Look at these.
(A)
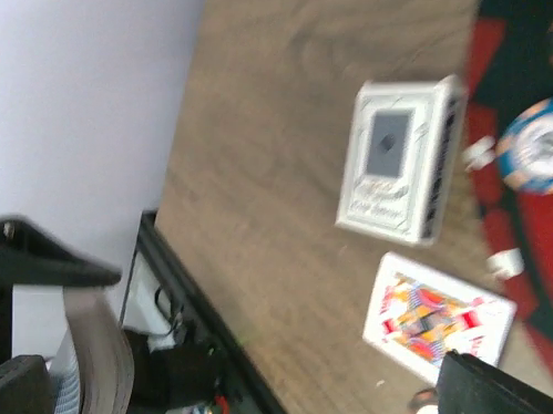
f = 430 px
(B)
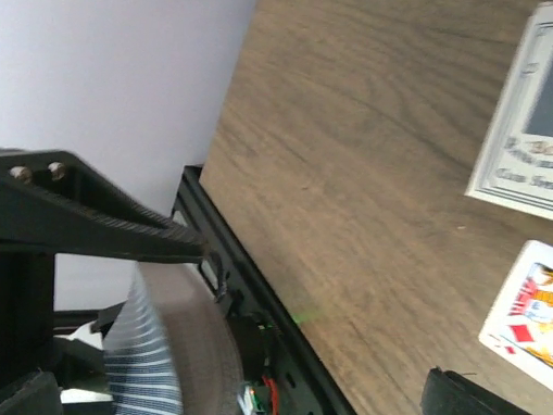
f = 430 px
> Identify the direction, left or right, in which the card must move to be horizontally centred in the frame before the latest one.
Left
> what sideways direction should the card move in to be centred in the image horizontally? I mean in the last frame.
Left
